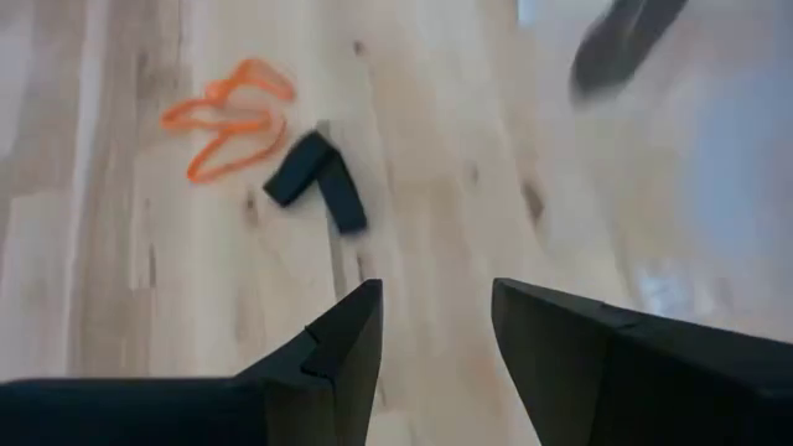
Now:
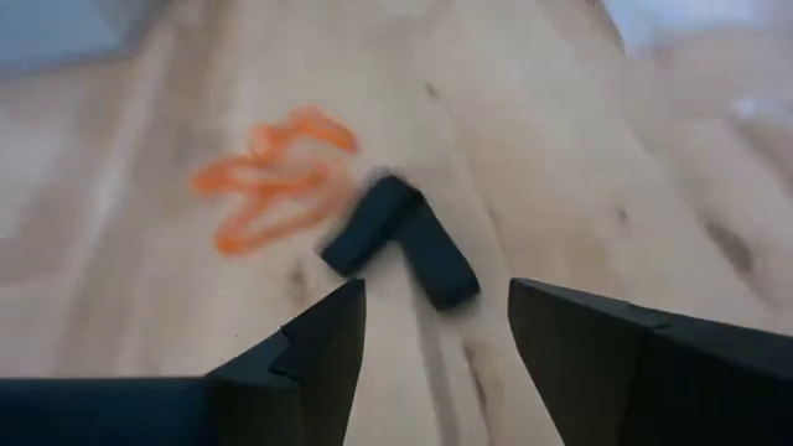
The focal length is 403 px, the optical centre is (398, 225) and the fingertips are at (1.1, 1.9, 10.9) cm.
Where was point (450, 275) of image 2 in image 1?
[350, 212]
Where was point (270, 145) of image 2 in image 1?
[226, 89]
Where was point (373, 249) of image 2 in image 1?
[303, 187]
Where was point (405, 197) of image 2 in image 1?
[326, 152]
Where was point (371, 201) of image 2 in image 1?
[300, 151]
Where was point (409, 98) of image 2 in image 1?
[339, 55]
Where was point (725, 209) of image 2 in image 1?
[539, 175]
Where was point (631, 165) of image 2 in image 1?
[490, 136]
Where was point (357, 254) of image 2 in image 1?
[294, 190]
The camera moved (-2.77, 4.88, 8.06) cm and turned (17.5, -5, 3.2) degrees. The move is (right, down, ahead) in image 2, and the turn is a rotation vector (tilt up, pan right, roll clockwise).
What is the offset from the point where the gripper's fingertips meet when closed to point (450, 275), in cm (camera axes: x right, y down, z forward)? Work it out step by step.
Same point in image 1: (350, 212)
Lens distortion: small
Corrected for the turn = (350, 212) rotated by (-17.5, 5, -3.2) degrees = (387, 339)
Parallax in y = 339 − 275 = 64 px
Pixels from centre = 339 − 225 = 114 px
Depth = (focal length × move down − pixels from centre × move ahead) / parallax = (403 × 4.88 − 114 × 8.06) / 64 = (1966.64 − 918.84) / 64 = 1047.8 / 64 = 16.4 cm
Right of the camera = (x − centre x) × depth / focal length = (450 − 398) × 16.4 / 403 = 2.1 cm
Down from the camera = (y − centre y) × depth / focal length = (275 − 225) × 16.4 / 403 = 2.0 cm
From the fingertips = (right, down, depth) − fingertips = (2.1, 2.0, 16.4) − (1.1, 1.9, 10.9) = (1.0, 0.1, 5.5) cm
Would the fingertips close on that exact spot? no
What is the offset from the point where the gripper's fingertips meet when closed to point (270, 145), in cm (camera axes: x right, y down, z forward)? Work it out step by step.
Same point in image 1: (226, 89)
Lens distortion: small
Corrected for the turn = (226, 89) rotated by (-17.5, 5, -3.2) degrees = (270, 227)
Parallax in y = 227 − 145 = 82 px
Pixels from centre = 227 − 225 = 2 px
Depth = (focal length × move down − pixels from centre × move ahead) / parallax = (403 × 4.88 − 2 × 8.06) / 82 = (1966.64 − 16.12) / 82 = 1950.52 / 82 = 23.8 cm
Right of the camera = (x − centre x) × depth / focal length = (270 − 398) × 23.8 / 403 = -7.6 cm
Down from the camera = (y − centre y) × depth / focal length = (145 − 225) × 23.8 / 403 = -4.7 cm
From the fingertips = (right, down, depth) − fingertips = (-7.6, -4.7, 23.8) − (1.1, 1.9, 10.9) = (-8.7, -6.6, 12.9) cm
Would the fingertips close on that exact spot? no
